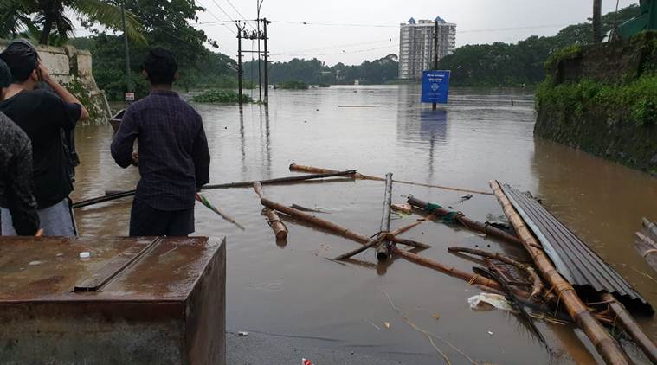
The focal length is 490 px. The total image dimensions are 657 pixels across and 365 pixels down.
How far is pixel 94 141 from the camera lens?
1461 centimetres

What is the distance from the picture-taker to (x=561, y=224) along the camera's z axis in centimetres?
591

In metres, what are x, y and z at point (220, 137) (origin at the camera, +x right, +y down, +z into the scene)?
(-3.57, -1.50, 16.12)

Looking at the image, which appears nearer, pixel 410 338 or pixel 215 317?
pixel 215 317

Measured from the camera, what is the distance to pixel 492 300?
168 inches

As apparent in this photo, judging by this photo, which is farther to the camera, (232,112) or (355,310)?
(232,112)

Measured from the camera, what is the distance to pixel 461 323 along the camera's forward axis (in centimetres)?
393

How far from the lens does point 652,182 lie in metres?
9.19

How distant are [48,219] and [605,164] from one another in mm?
11582

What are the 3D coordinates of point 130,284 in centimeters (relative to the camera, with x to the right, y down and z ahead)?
(-79, 41, 196)

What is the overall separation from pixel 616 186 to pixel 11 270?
968cm

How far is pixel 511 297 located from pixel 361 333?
56.0 inches

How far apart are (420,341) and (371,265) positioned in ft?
4.95

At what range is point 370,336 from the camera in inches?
147

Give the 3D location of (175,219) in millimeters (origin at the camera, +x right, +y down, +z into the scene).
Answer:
(-1030, 247, 3287)

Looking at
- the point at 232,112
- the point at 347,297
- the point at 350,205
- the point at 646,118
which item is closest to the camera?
the point at 347,297

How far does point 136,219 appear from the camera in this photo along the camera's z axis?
126 inches

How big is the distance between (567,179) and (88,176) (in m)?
9.52

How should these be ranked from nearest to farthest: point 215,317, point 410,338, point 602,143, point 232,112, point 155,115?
point 215,317 → point 155,115 → point 410,338 → point 602,143 → point 232,112

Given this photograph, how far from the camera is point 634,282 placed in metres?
4.76

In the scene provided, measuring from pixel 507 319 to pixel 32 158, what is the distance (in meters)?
3.61

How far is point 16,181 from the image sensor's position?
2508 millimetres

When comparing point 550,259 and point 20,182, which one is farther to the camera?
point 550,259
